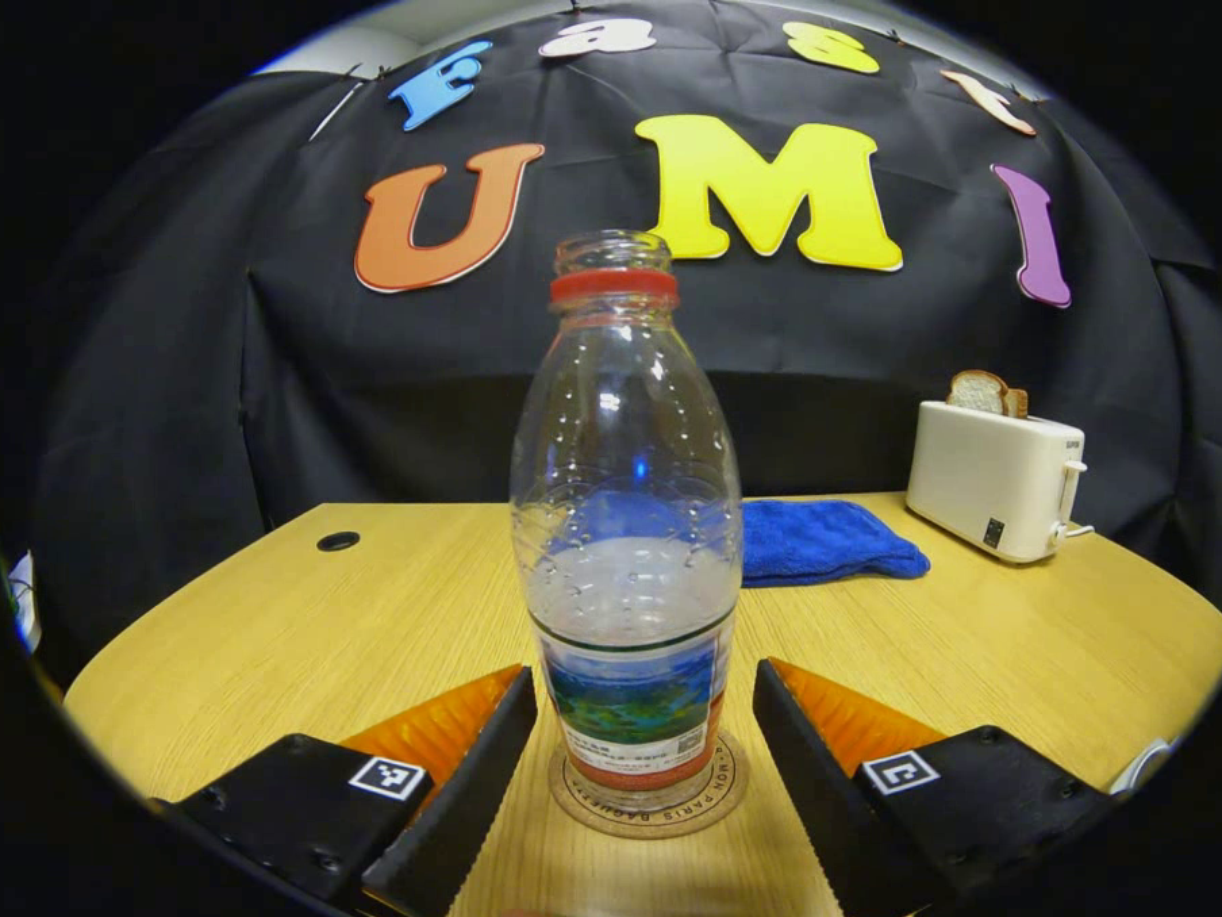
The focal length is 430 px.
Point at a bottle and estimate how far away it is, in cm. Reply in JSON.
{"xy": [626, 491], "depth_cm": 8.9}
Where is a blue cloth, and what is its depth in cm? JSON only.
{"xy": [811, 538], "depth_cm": 35.9}
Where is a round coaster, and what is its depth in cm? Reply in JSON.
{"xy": [680, 820], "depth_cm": 11.7}
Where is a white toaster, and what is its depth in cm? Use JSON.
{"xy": [998, 468], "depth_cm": 30.8}
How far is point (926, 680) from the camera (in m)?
0.192
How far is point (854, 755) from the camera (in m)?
0.080
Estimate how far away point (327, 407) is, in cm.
48.8
